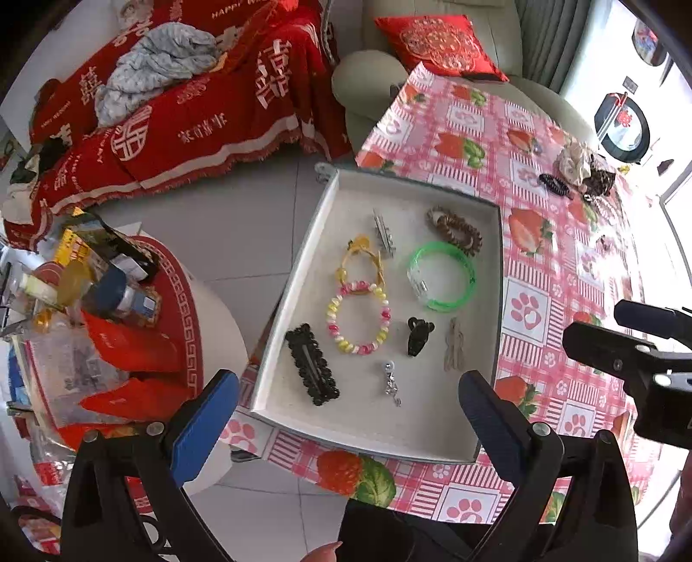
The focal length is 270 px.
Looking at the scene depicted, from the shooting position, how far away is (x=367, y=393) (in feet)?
0.793

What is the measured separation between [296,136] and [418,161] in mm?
714

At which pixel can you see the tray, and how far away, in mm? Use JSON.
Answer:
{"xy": [494, 267], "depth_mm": 265}

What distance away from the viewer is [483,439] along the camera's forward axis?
82 mm

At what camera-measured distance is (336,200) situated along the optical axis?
1.052ft

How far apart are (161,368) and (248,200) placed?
2.647 ft

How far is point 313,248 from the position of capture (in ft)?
0.958

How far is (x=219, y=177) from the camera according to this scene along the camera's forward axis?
3.439 ft

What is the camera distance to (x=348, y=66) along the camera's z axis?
0.592 metres

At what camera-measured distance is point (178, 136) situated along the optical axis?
2.518 ft

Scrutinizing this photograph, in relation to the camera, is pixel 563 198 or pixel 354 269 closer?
pixel 354 269

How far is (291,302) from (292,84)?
83.5 cm

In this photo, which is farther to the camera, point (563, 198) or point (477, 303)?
point (563, 198)

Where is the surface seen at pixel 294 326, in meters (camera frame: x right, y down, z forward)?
(-0.055, 0.031, 0.267)

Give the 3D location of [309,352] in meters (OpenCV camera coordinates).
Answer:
(-0.038, 0.054, 0.252)

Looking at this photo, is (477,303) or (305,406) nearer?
(305,406)

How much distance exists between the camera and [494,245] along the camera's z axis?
277 millimetres

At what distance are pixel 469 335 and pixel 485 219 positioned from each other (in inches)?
6.02
